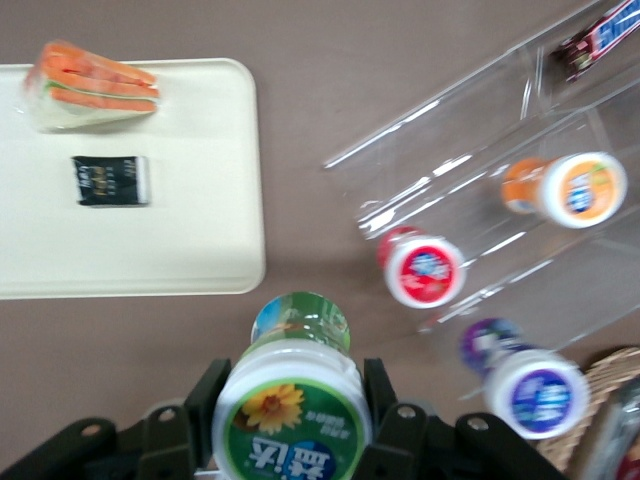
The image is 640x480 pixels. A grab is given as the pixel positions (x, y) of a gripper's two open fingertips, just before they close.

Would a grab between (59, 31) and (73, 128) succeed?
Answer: Yes

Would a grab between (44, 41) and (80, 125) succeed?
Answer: Yes

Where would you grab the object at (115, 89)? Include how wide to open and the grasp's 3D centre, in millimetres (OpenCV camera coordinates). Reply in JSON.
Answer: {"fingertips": [[47, 38], [74, 127]], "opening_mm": 80, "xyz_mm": [-245, -146, 355]}

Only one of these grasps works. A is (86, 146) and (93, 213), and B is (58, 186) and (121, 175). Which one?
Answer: A

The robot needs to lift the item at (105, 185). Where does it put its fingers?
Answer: [[114, 149], [120, 212]]

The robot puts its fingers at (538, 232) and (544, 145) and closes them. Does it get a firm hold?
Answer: Yes

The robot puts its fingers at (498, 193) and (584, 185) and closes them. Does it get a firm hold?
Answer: No

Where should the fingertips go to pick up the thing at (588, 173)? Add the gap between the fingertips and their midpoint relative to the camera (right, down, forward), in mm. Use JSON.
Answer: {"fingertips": [[554, 235], [568, 141]], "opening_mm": 75, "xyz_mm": [191, -41, 308]}

